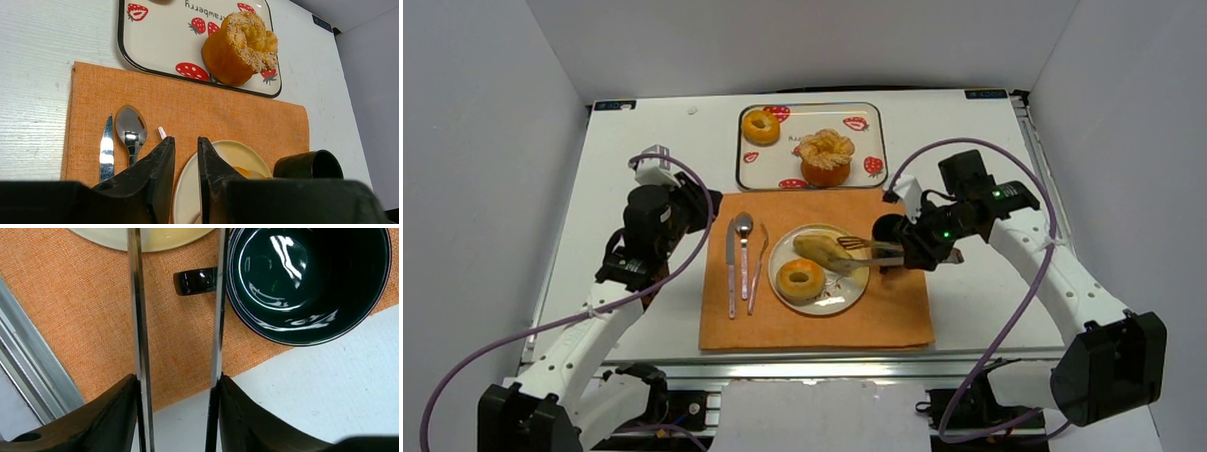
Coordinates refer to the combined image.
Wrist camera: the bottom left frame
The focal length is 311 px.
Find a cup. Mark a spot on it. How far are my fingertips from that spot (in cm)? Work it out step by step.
Where the fingertips would meet: at (177, 381), depth ~ 14.9 cm
Cup: at (308, 255), depth ~ 23.3 cm
Ahead = object depth - fingertip depth = 23.3 - 14.9 = 8.4 cm
Right of the fingertips ~ 9.5 cm
Down from the fingertips ~ -8.5 cm
Distance = sqrt(ahead**2 + right**2 + down**2) = sqrt(8.4**2 + 9.5**2 + (-8.5)**2) = 15.3 cm
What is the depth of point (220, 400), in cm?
13.7
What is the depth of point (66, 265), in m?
0.260
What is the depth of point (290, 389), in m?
0.281
